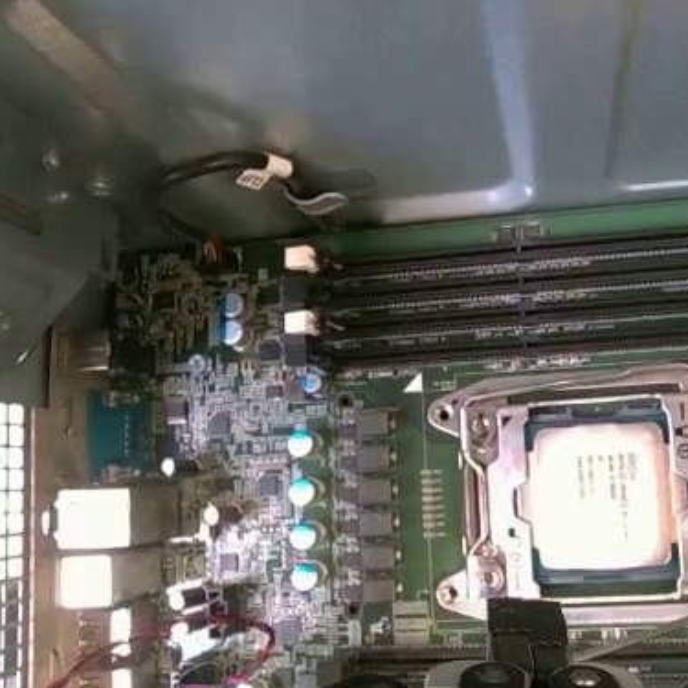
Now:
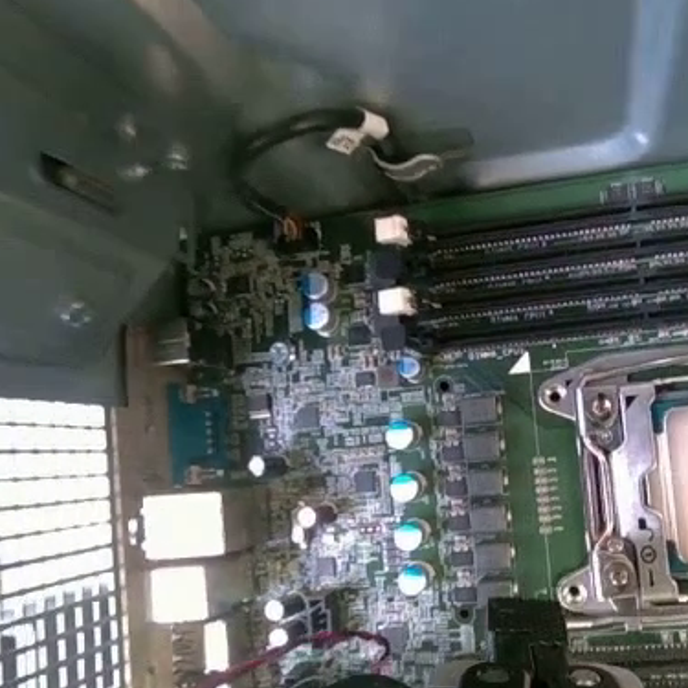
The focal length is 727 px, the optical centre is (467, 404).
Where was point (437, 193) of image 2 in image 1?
[348, 226]
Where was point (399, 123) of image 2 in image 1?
[304, 165]
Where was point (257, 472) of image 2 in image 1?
[168, 473]
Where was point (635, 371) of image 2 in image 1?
[515, 394]
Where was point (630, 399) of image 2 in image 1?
[506, 419]
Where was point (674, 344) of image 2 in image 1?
[550, 371]
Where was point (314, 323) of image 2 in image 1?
[229, 339]
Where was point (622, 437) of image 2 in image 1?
[498, 453]
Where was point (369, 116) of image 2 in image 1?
[274, 159]
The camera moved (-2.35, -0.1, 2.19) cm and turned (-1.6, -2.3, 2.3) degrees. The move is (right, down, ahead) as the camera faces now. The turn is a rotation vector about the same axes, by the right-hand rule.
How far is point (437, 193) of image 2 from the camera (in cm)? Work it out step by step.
Same point in image 1: (348, 226)
Lens distortion: small
Corrected for the turn = (348, 226) rotated by (1.6, 2.3, -2.3) degrees = (370, 210)
Shift in x = 370 − 437 = -67 px
Pixels from centre = 370 − 467 = -97 px
Depth = (focal length × move right − pixels from centre × move ahead) ÷ shift = (727 × (-2.35) − (-97) × 2.19) ÷ (-67) = (-1708.45 − (-212.43)) ÷ (-67) = -1496.02 ÷ (-67) = 22.3 cm
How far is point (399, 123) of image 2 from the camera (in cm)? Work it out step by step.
Same point in image 1: (304, 165)
Lens distortion: small
Corrected for the turn = (304, 165) rotated by (1.6, 2.3, -2.3) degrees = (323, 151)
Shift in x = 323 − 399 = -76 px
Pixels from centre = 323 − 467 = -144 px
Depth = (focal length × move right − pixels from centre × move ahead) ÷ shift = (727 × (-2.35) − (-144) × 2.19) ÷ (-76) = (-1708.45 − (-315.36)) ÷ (-76) = -1393.09 ÷ (-76) = 18.3 cm
